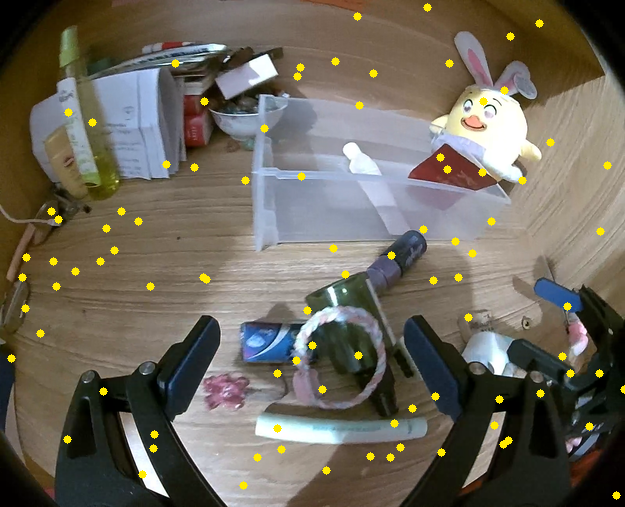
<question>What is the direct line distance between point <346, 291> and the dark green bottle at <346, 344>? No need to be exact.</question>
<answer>3 cm.</answer>
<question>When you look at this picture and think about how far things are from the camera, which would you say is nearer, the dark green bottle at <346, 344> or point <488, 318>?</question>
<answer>The dark green bottle at <346, 344>.</answer>
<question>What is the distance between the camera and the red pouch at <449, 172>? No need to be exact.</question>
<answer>18 cm.</answer>
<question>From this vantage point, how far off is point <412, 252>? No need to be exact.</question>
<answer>18 cm.</answer>
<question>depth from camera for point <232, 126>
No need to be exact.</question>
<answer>26 cm.</answer>
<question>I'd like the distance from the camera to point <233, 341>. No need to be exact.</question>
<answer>15 cm.</answer>
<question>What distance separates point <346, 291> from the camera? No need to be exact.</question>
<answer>13 cm.</answer>
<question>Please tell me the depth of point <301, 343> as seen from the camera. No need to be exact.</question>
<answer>12 cm.</answer>
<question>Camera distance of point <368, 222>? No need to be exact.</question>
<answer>19 cm.</answer>
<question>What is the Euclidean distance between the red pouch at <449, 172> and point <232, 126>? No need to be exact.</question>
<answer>25 cm.</answer>
